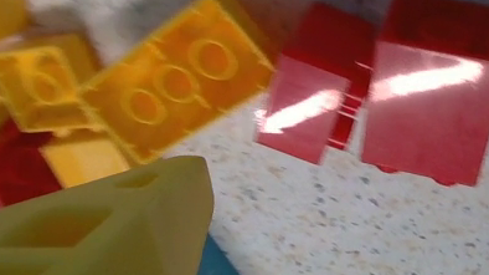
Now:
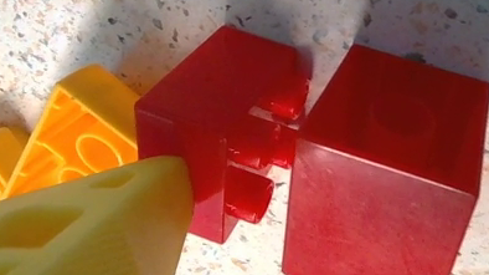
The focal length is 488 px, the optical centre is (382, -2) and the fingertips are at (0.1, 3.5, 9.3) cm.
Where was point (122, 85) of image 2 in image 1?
[238, 3]
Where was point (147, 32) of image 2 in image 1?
out of view
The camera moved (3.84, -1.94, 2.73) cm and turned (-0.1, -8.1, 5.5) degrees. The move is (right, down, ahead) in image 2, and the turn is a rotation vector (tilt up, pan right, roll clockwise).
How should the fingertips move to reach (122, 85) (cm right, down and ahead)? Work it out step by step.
In image 1: (238, 3)
Lens distortion: small
Corrected for the turn = (238, 3) rotated by (0.1, 8.1, -5.5) degrees = (311, 12)
Parallax in x = 311 − 122 = 189 px
Pixels from centre = 311 − 382 = -71 px
Depth = (focal length × move right − pixels from centre × move ahead) / parallax = (488 × 3.84 − (-71) × 2.73) / 189 = (1873.92 − (-193.83)) / 189 = 2067.75 / 189 = 10.9 cm
Right of the camera = (x − centre x) × depth / focal length = (122 − 382) × 10.9 / 488 = -5.8 cm
Down from the camera = (y − centre y) × depth / focal length = (85 − (-2)) × 10.9 / 488 = 1.9 cm
Offset = (right, down, depth) − fingertips = (-5.8, 1.9, 10.9) − (0.1, 3.5, 9.3) = (-5.9, -1.6, 1.6) cm
Between the fingers? no
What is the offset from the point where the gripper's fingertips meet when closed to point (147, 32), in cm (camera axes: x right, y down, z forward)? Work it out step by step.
In image 1: out of view, so can't triangulate
Depth by eye ≈ 12.4 cm
Right of the camera = (x − centre x) × depth / focal length = (147 − 382) × 12.4 / 488 = -6.0 cm
Down from the camera = (y − centre y) × depth / focal length = (32 − (-2)) × 12.4 / 488 = 0.9 cm
Offset = (right, down, depth) − fingertips = (-6.0, 0.9, 12.4) − (0.1, 3.5, 9.3) = (-6.1, -2.6, 3.1) cm
Between the fingers? no
